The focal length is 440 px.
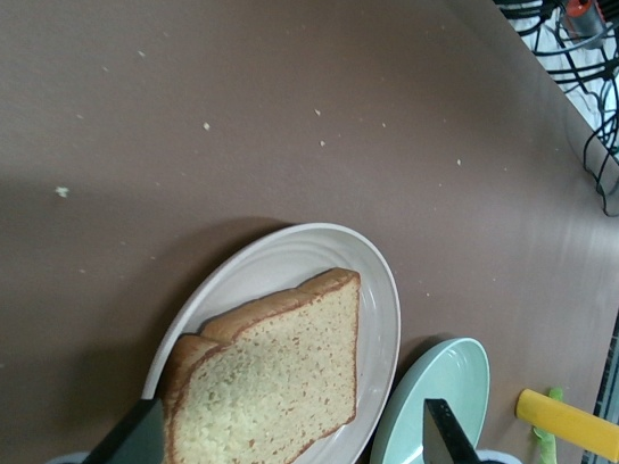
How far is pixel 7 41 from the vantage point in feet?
0.534

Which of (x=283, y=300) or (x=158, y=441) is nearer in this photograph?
(x=158, y=441)

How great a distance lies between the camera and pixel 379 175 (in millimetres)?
328

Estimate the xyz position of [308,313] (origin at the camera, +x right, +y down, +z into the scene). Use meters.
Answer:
(0.000, 0.048, 0.262)

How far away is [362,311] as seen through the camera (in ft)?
1.055

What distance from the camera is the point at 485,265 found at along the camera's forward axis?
49.2 centimetres

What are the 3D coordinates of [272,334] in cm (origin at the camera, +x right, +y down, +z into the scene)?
(-2.0, 5.7, 24.4)

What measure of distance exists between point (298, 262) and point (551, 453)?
783mm

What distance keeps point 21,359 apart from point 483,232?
42.5 centimetres

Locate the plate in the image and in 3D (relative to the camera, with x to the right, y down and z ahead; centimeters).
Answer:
[297, 257], at (-0.7, 1.6, 26.7)

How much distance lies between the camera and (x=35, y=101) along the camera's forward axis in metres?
0.172

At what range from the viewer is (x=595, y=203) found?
2.631 ft

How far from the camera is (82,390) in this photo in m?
0.201

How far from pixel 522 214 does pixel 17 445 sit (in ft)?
1.790

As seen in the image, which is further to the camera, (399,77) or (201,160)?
(399,77)

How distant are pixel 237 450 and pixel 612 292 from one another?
115.9 centimetres

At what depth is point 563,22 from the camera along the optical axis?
1.767 ft

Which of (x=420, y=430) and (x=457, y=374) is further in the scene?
(x=457, y=374)
